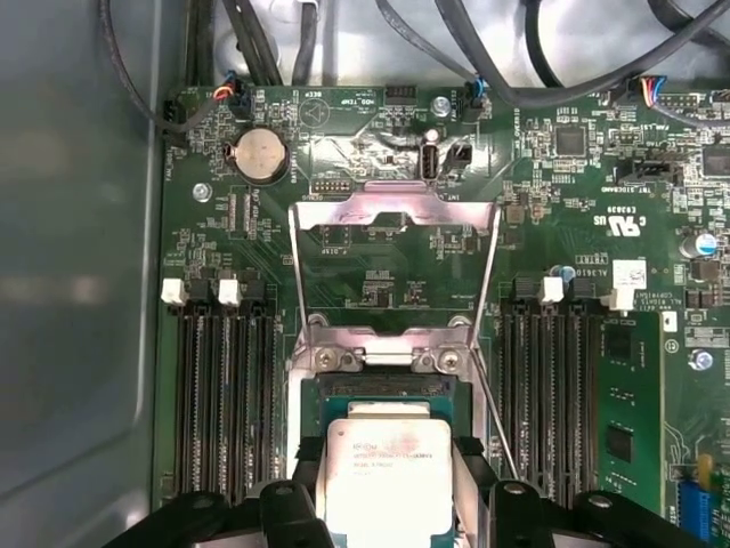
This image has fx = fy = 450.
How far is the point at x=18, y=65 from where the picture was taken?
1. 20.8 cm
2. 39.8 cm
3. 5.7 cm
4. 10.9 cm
4
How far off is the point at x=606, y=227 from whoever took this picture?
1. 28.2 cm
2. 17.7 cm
2
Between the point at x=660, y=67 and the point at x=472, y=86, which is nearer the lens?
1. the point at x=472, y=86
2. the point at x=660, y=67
1
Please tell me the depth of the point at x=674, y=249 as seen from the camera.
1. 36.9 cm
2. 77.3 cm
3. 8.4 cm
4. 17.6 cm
4
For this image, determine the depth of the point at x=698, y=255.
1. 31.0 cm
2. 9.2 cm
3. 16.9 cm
3
